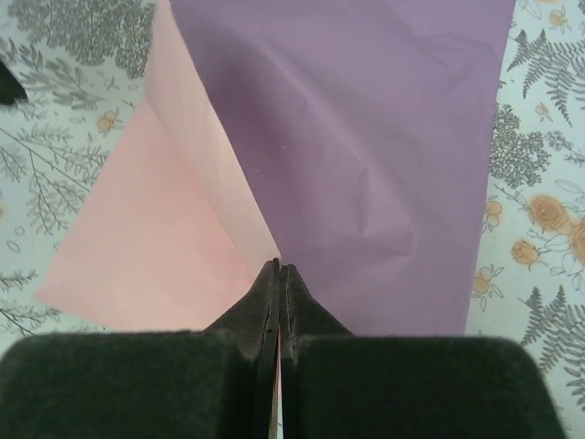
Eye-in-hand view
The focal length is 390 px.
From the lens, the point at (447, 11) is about 34.8 cm away.
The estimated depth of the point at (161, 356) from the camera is 3.3 cm.
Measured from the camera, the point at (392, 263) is 27.5 cm away.
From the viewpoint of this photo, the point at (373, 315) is 26.4 cm away.
